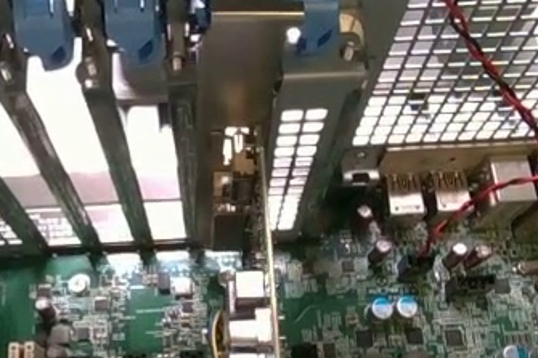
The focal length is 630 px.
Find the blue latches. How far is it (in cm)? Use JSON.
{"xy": [42, 16], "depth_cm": 13.8}
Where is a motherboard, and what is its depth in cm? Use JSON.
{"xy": [490, 352], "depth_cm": 23.3}
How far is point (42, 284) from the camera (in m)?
0.246
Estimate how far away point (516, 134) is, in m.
0.218
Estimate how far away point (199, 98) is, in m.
0.155
